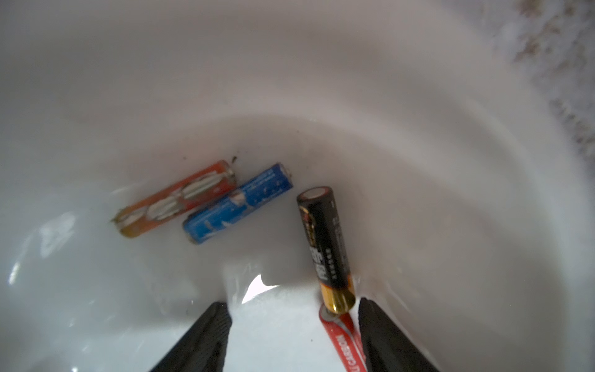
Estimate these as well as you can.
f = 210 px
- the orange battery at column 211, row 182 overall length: 5 centimetres
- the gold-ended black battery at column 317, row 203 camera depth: 8 centimetres
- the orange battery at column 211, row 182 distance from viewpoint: 8 centimetres
